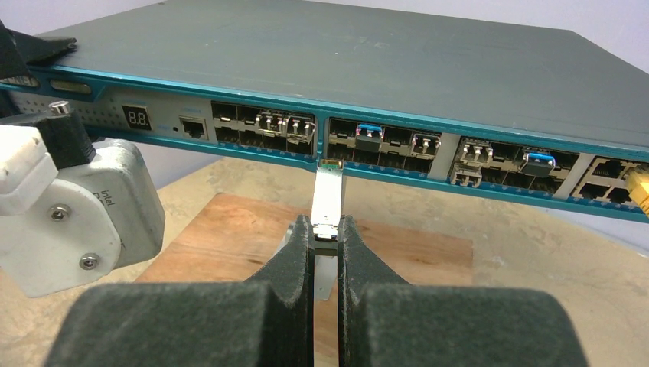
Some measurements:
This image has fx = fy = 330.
Query: For my depth test, please say which of pixel (428, 263) and pixel (73, 134) is the farther object.
Result: Pixel (428, 263).
Query: Camera distance of pixel (15, 180)? Roughly is fine.
Result: ~78 mm.
Query: By how much does the camera's distance to pixel (154, 162) exceed its distance to pixel (63, 193)? Roughly is fine.
Result: ~546 mm.
